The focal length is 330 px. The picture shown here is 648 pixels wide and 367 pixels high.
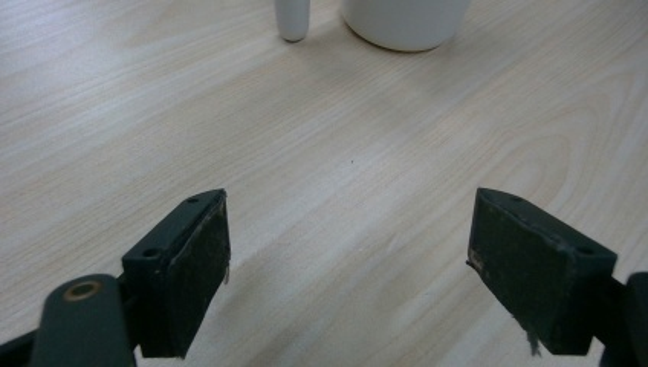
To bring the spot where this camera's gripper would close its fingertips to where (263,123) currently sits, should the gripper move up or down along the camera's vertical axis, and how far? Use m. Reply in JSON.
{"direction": "up", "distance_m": 0.035}

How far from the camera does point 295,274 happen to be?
11.8cm

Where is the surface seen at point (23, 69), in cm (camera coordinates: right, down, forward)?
(-14.2, -5.4, 15.6)

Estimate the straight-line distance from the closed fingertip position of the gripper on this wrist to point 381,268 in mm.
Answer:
27

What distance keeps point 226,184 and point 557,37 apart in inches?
8.48

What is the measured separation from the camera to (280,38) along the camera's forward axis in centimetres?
18.2

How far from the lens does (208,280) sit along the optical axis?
8.0 centimetres

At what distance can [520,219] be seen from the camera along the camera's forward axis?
73mm

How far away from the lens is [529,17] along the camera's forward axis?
21.2cm

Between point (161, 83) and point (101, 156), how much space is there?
4.6 cm

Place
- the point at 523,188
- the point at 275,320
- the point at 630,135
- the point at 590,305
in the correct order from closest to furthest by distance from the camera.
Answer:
the point at 590,305
the point at 275,320
the point at 523,188
the point at 630,135

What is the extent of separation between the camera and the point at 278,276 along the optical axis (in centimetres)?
11.7

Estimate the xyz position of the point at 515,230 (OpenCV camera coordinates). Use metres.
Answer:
(0.044, 0.011, 0.075)

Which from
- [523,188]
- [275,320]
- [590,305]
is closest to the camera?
[590,305]

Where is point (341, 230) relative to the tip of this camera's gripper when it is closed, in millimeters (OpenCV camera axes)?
(-3, 10, 14)

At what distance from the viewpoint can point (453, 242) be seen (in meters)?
0.129

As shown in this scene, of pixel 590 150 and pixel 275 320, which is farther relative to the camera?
pixel 590 150

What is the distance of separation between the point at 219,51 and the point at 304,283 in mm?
128

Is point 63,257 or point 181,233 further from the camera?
point 63,257

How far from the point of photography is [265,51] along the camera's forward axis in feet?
0.577

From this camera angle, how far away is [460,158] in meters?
0.149

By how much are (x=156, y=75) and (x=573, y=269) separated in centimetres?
17.6

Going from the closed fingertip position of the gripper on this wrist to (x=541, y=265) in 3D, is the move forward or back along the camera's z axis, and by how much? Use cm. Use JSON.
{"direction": "back", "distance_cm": 4.4}

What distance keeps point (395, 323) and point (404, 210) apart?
0.143 feet

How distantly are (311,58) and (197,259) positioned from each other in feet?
0.434

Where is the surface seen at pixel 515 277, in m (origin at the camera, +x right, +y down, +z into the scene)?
(0.045, 0.022, 0.078)

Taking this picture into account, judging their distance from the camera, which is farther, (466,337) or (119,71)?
(119,71)
